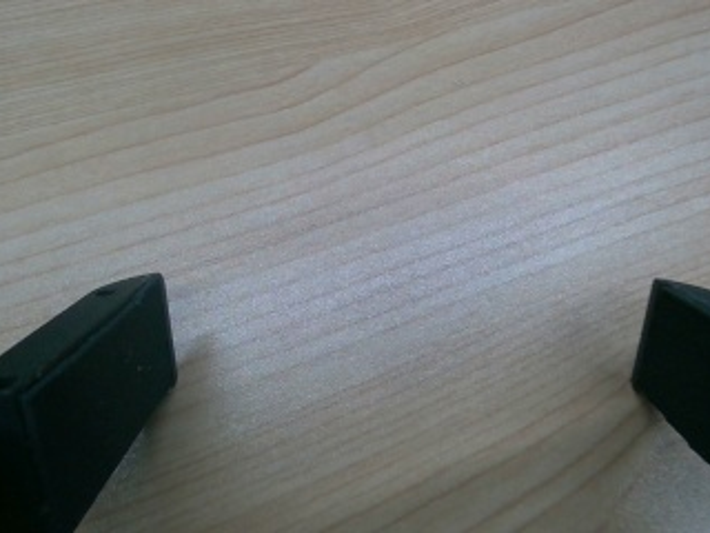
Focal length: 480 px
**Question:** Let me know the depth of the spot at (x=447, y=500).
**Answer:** 0.094 meters

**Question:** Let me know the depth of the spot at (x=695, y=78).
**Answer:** 0.140 meters

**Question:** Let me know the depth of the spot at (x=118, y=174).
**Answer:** 0.126 meters

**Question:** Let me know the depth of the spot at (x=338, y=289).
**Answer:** 0.113 meters

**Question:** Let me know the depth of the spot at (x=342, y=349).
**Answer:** 0.107 meters

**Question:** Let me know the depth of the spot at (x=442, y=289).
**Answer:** 0.113 meters

